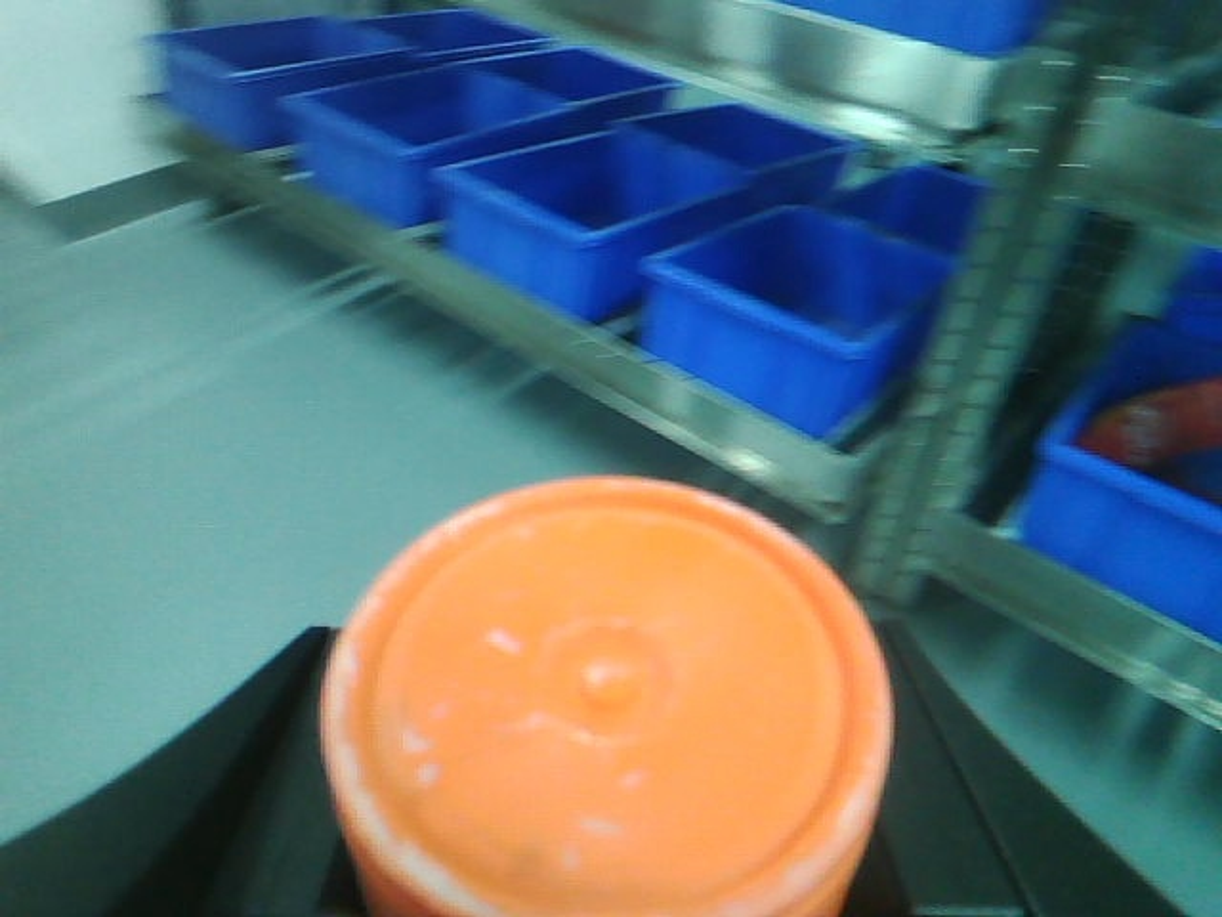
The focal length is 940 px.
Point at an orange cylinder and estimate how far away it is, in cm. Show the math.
Position in the image: (606, 690)
Endpoints: (321, 696), (890, 696)
Apparent size = 890 - 321 = 569 px
Actual size ~ 5.4 cm
Distance from the camera = focal length * actual size / apparent size = 940 * 5.4 / 569 = 8.9 cm
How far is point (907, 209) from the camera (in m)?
1.588
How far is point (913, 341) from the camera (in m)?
1.386
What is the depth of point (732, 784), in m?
0.085
